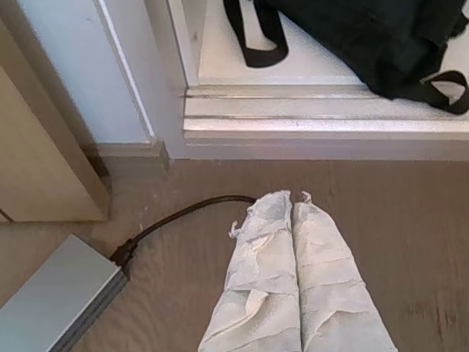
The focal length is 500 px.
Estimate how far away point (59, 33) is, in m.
0.592
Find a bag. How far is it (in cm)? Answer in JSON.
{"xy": [360, 13], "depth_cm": 76.2}
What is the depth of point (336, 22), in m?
0.774
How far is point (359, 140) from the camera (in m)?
0.800
